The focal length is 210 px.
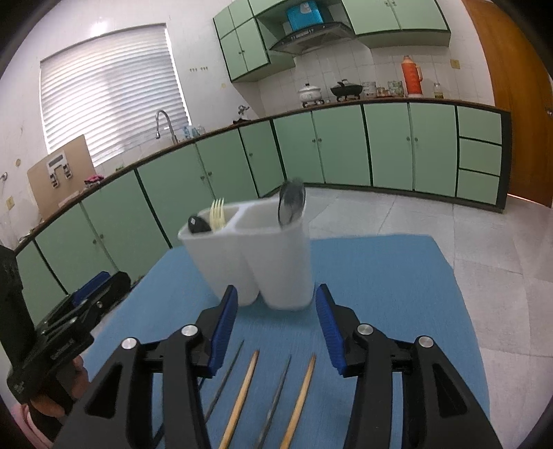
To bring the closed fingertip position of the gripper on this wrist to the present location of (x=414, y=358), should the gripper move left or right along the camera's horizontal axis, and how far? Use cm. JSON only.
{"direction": "right", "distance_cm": 4.7}

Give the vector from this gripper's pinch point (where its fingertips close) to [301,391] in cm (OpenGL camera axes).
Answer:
(2.3, -10.9, -2.8)

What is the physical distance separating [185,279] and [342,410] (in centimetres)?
32.8

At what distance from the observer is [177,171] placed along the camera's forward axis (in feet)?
4.307

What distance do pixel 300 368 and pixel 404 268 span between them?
0.193 m

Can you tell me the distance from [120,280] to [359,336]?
170 mm

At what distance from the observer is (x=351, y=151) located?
5.107 ft

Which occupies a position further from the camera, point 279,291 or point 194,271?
point 194,271

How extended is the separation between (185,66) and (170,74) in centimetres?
19.3

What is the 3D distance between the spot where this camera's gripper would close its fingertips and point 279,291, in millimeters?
111

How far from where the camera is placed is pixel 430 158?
1.144 meters

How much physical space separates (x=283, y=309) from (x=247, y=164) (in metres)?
1.694

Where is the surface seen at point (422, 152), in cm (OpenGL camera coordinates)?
(104.1, 59.3, -116.0)

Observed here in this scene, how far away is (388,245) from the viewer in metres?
0.308

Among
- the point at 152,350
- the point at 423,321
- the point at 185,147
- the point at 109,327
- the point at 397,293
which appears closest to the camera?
the point at 152,350

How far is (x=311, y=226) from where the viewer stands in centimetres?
141.0

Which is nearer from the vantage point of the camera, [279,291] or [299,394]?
[299,394]

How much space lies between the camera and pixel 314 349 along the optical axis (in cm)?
19.8

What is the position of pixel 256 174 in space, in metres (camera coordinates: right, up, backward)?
(-0.184, 0.555, -1.869)

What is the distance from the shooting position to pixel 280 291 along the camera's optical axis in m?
0.235

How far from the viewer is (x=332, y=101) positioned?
184.5 centimetres

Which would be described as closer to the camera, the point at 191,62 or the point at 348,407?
the point at 348,407

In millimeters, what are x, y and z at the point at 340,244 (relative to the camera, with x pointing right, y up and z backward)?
(107, -15, -346)

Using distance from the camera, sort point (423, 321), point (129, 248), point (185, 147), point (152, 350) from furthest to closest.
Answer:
point (185, 147) > point (129, 248) > point (423, 321) > point (152, 350)

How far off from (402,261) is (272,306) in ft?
0.647

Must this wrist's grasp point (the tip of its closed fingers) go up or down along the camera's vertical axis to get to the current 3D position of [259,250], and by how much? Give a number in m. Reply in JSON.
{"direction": "up", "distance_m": 0.021}

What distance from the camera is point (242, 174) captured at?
68.64 inches
